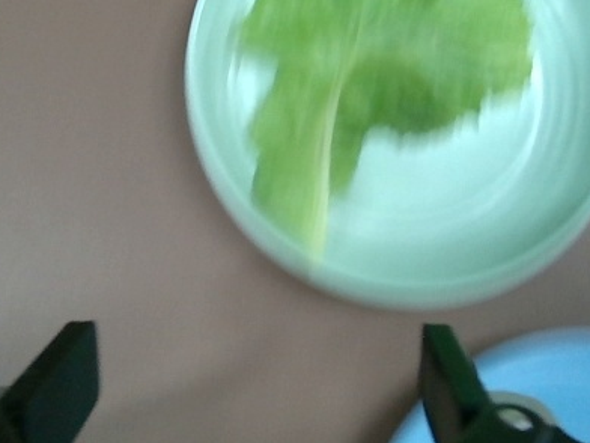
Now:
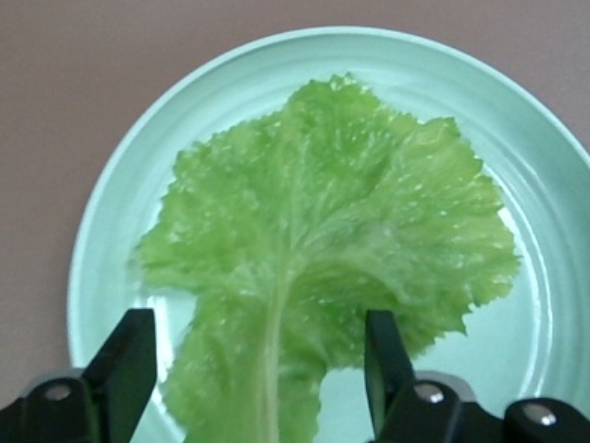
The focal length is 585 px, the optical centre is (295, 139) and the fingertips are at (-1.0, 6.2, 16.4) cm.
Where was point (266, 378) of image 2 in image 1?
[324, 134]
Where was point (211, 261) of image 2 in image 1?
[292, 45]
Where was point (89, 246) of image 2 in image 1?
[201, 23]
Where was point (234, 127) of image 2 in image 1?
out of view
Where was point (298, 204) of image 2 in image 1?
[367, 10]
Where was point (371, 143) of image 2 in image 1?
out of view
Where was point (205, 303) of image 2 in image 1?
[283, 75]
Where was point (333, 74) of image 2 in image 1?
out of view
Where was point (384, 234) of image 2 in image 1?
[431, 43]
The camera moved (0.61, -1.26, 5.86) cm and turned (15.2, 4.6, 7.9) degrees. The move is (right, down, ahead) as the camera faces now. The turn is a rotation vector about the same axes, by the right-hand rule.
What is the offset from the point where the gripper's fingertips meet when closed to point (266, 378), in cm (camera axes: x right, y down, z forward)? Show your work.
Match in image 1: (324, 134)
Lens distortion: small
With the camera's turn undone = (324, 134) rotated by (-15.2, -4.6, -7.9) degrees = (287, 291)
Parallax in y = 291 - 378 = -87 px
Pixels from centre = 291 - 139 = 152 px
Depth = (focal length × move down - pixels from centre × move ahead) / parallax = (585 × (-1.26) - 152 × 5.86) / (-87) = (-737.1 - 890.72) / (-87) = -1627.82 / (-87) = 18.7 cm
Right of the camera = (x - centre x) × depth / focal length = (266 - 295) × 18.7 / 585 = -0.9 cm
Down from the camera = (y - centre y) × depth / focal length = (378 - 139) × 18.7 / 585 = 7.6 cm
Offset = (right, down, depth) - fingertips = (-0.9, 7.6, 18.7) - (-1.0, 6.2, 16.4) = (0.1, 1.4, 2.3) cm
If I closed now, would that point be between the fingertips? no
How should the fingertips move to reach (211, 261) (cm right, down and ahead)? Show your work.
Match in image 1: (292, 45)
Lens distortion: small
With the camera's turn undone = (292, 45) rotated by (-15.2, -4.6, -7.9) degrees = (243, 205)
Parallax in y = 205 - 261 = -56 px
Pixels from centre = 205 - 139 = 66 px
Depth = (focal length × move down - pixels from centre × move ahead) / parallax = (585 × (-1.26) - 66 × 5.86) / (-56) = (-737.1 - 386.76) / (-56) = -1123.86 / (-56) = 20.1 cm
Right of the camera = (x - centre x) × depth / focal length = (211 - 295) × 20.1 / 585 = -2.9 cm
Down from the camera = (y - centre y) × depth / focal length = (261 - 139) × 20.1 / 585 = 4.2 cm
Offset = (right, down, depth) - fingertips = (-2.9, 4.2, 20.1) - (-1.0, 6.2, 16.4) = (-1.9, -2.0, 3.7) cm
If I closed now, would that point be between the fingertips? no
